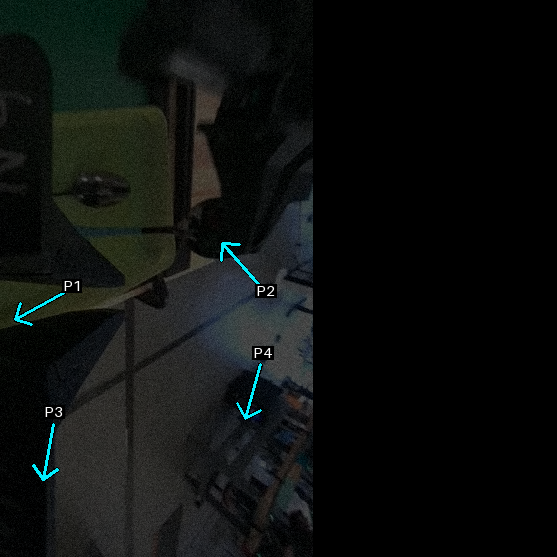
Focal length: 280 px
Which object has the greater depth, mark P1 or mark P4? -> mark P4
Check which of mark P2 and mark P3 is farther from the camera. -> mark P2
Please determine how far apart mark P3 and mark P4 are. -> ~3457 mm
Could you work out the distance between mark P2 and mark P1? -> ~230 mm
